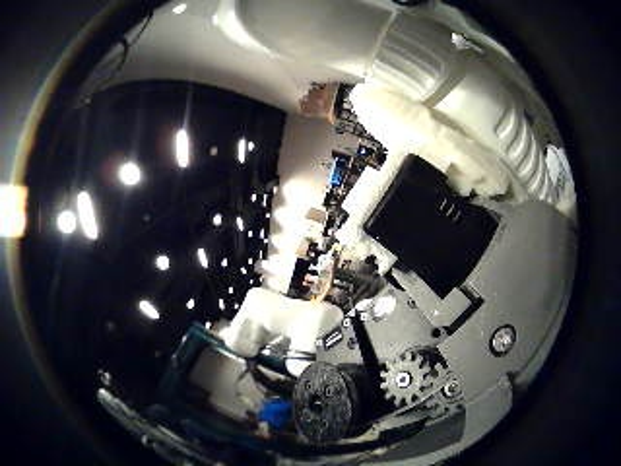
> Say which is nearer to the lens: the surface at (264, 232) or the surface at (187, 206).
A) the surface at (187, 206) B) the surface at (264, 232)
A
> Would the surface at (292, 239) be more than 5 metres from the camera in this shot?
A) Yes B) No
A
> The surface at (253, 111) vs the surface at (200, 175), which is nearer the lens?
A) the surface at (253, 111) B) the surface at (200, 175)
B
